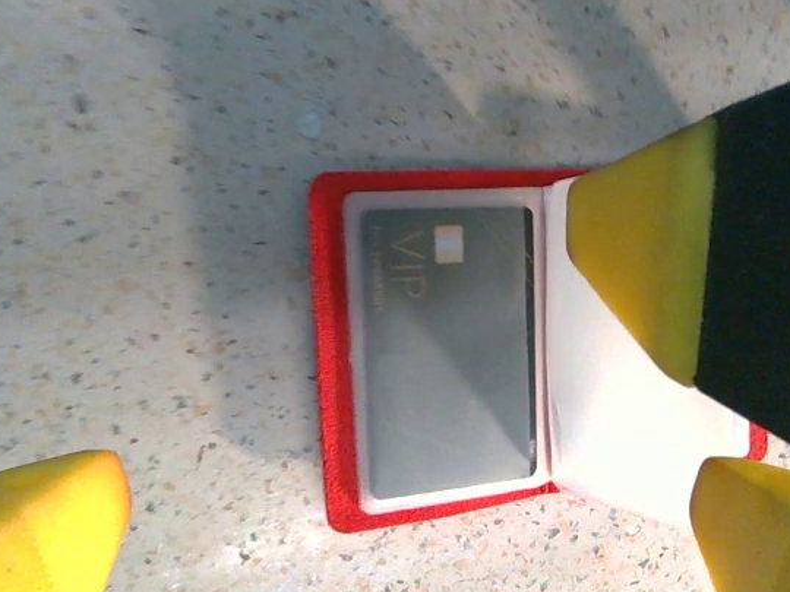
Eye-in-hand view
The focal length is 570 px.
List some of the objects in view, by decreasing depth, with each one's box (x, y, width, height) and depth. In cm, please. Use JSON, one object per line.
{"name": "gray VIP card", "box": [360, 206, 175, 294], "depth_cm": 17.1}
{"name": "red card holder", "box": [309, 170, 458, 362], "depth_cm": 16.4}

